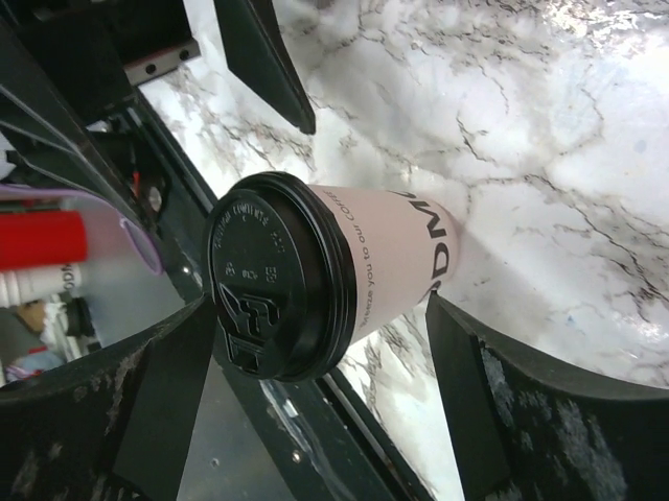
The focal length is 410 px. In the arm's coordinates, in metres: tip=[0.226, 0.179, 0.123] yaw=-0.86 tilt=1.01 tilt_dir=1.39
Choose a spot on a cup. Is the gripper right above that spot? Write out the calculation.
Cup: pixel (315, 265)
Going straight down, the gripper lands at: (320, 306)
Error right in the image ≈ 0.001 m
Error up in the image ≈ 0.015 m
Image right, in the arm's axes = (cos(yaw), sin(yaw)) = (cos(-0.86), sin(-0.86)) = (0.652, -0.758)
Image up, in the arm's axes = (-sin(yaw), cos(yaw)) = (0.758, 0.652)
Move = error right × image right + error up × image up = 0.001 × (0.652, -0.758) + 0.015 × (0.758, 0.652) = (0.012, 0.009) m
New position = tip + move = (0.226, 0.179) + (0.012, 0.009) = (0.238, 0.188) m
Length of the move = √(0.012² + 0.009²) = 0.015 m
Lined up (within 0.02 m)? 0.015 < 0.02, so yes
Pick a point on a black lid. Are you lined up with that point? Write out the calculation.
Black lid: pixel (279, 263)
Going straight down, the gripper lands at: (320, 306)
Error right in the image ≈ -0.013 m
Error up in the image ≈ 0.015 m
Image right, in the arm's axes = (cos(yaw), sin(yaw)) = (cos(-0.86), sin(-0.86)) = (0.652, -0.758)
Image up, in the arm's axes = (-sin(yaw), cos(yaw)) = (0.758, 0.652)
Move = error right × image right + error up × image up = -0.013 × (0.652, -0.758) + 0.015 × (0.758, 0.652) = (0.003, 0.020) m
New position = tip + move = (0.226, 0.179) + (0.003, 0.020) = (0.229, 0.199) m
Length of the move = √(0.003² + 0.020²) = 0.02022 m
Lined up (within 0.02 m)? 0.02022 ≥ 0.02, so no
